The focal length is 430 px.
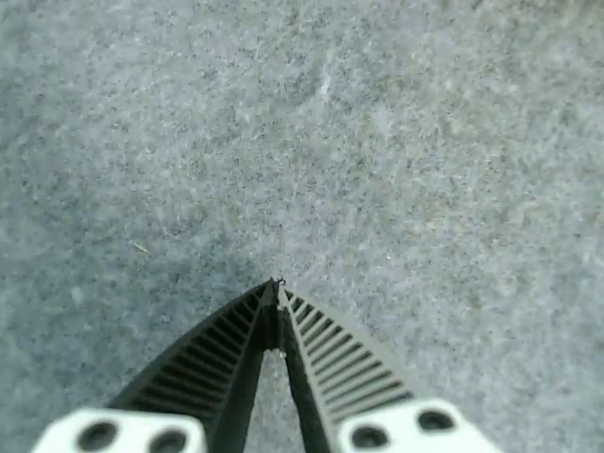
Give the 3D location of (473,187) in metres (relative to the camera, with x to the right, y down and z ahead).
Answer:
(0.057, -0.013, 0.141)

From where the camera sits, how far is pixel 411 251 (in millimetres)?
139

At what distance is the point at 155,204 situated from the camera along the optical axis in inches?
5.60

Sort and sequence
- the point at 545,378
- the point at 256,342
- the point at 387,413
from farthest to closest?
1. the point at 545,378
2. the point at 256,342
3. the point at 387,413

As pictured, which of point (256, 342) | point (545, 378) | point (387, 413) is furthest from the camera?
point (545, 378)

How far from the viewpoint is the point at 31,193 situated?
0.144 meters

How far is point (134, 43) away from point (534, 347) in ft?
0.548

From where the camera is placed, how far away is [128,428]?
7.0 centimetres

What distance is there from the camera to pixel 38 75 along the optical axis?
0.149 metres

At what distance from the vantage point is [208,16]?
15.0 cm

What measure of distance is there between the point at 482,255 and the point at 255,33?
4.23 inches

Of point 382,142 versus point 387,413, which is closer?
point 387,413

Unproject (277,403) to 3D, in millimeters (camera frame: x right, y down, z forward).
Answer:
(-7, 55, 134)

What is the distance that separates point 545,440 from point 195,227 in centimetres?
12.8

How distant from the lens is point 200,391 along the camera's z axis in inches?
3.40

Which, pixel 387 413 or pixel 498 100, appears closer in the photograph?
pixel 387 413

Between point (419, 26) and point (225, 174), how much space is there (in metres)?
0.084

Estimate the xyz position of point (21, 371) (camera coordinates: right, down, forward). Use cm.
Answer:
(-9.0, 4.6, 13.7)

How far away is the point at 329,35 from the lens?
0.148 meters

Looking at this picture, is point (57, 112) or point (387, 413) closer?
point (387, 413)

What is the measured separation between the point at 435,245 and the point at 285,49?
84mm

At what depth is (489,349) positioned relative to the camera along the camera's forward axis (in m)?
0.135

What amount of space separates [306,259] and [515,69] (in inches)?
3.77
